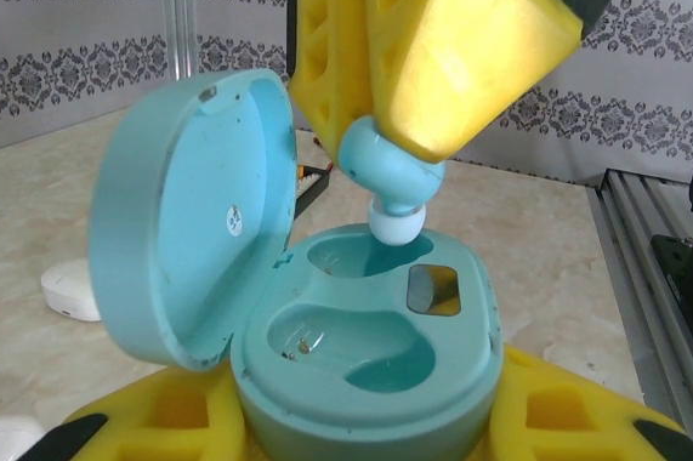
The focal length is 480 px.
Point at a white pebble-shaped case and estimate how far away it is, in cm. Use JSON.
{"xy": [70, 292], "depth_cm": 32.4}
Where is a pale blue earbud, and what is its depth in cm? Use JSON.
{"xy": [393, 181], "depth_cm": 8.8}
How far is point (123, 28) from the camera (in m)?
0.725
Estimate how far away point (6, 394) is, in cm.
27.6
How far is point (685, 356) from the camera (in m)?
0.360
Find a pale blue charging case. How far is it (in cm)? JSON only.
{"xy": [346, 408], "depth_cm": 5.9}
